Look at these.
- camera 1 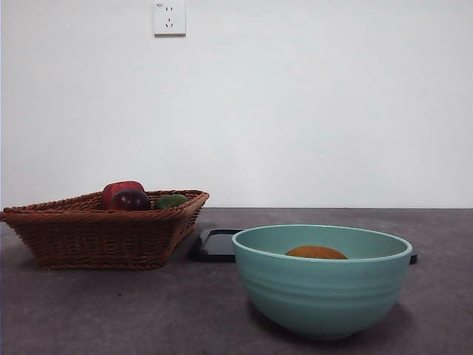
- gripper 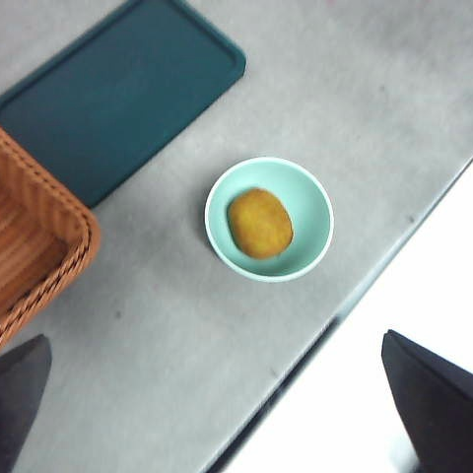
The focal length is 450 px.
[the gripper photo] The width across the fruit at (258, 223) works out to 2.3 inches.
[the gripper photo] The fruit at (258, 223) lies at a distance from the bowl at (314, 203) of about 2.4 inches.
